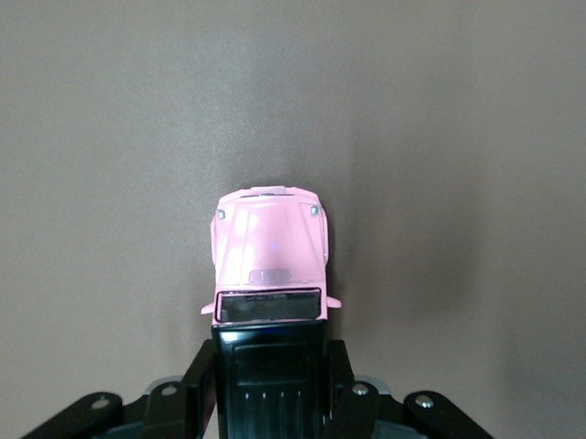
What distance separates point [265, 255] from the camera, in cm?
14.7
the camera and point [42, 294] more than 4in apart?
yes
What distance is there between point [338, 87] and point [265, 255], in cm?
9.5
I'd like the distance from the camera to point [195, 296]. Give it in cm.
18.7
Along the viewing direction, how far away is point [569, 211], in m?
0.184
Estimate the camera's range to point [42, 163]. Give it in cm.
18.2
